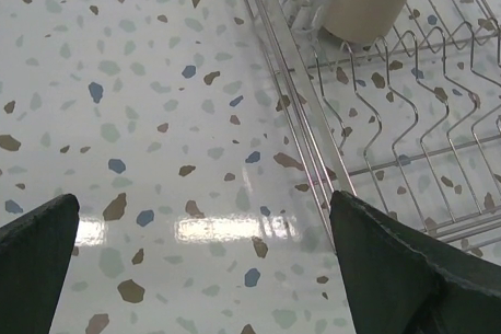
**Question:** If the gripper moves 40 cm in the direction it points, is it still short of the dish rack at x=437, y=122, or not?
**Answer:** No

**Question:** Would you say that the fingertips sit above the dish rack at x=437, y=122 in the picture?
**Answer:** No

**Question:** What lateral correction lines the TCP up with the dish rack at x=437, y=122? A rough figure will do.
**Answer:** Right 9 in

